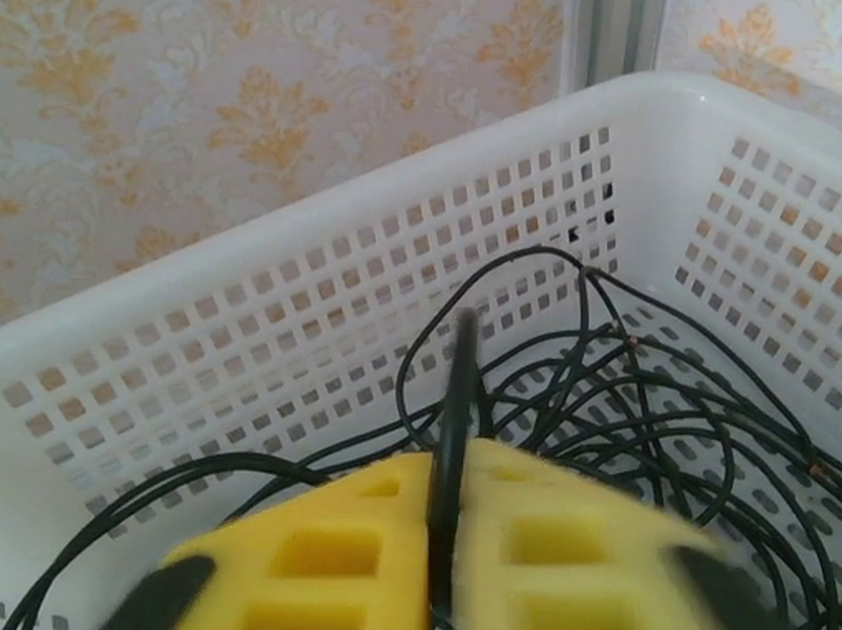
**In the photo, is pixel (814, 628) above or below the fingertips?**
In the photo, pixel (814, 628) is below the fingertips.

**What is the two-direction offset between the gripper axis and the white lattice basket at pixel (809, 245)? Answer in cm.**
Shift 14.1 centimeters to the right and 4.2 centimeters down.

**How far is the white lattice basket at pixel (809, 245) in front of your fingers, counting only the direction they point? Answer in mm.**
Still 161 millimeters.

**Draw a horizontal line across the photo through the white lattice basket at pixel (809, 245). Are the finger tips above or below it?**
In the photo, the finger tips are below the white lattice basket at pixel (809, 245).

